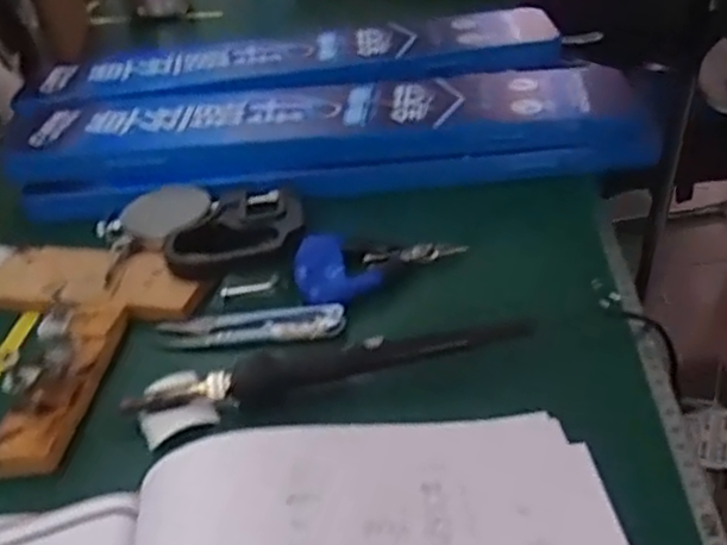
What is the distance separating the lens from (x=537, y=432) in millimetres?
364

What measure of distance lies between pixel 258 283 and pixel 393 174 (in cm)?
12.9

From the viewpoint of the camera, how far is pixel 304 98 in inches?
24.03

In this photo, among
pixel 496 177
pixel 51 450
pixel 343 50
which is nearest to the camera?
pixel 51 450

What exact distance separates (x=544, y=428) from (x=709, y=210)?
146.0cm

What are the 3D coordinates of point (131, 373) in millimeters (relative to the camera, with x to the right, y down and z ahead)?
(-117, 49, 445)

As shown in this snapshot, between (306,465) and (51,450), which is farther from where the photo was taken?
(51,450)

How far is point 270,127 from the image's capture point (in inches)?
22.66

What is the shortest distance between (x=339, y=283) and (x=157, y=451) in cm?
12.9

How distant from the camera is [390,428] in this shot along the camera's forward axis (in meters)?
0.351

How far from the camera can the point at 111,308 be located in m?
0.477

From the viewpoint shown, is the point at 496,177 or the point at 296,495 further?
the point at 496,177

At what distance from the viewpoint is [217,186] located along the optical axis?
0.562 metres

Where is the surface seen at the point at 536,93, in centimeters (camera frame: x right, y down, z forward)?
(12.9, -13.4, 56.6)

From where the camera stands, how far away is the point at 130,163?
571 millimetres

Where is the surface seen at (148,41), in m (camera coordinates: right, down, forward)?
(-0.254, -0.282, 0.969)

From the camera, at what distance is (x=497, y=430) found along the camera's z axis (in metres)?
0.363

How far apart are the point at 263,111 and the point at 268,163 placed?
0.057 meters

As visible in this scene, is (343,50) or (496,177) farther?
(343,50)

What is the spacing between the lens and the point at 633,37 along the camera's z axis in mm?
964

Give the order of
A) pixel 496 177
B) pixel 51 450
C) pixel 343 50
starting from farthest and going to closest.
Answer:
pixel 343 50
pixel 496 177
pixel 51 450

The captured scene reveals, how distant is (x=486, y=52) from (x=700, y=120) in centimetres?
50.3

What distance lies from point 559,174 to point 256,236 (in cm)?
21.5
